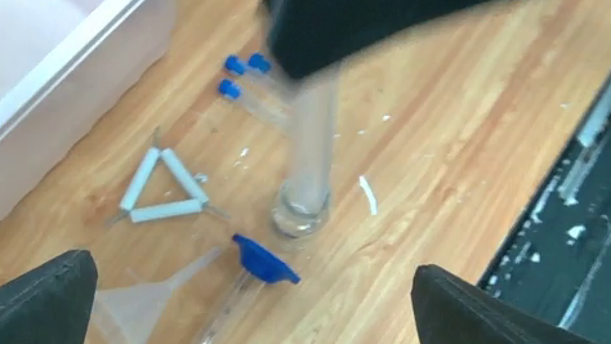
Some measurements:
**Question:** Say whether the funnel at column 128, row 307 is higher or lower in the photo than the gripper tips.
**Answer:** The funnel at column 128, row 307 is lower in the photo.

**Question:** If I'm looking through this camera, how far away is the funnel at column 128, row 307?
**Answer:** It's roughly 38.4 cm from the lens.

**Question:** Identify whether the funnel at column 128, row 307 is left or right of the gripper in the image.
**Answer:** Left, that's it.

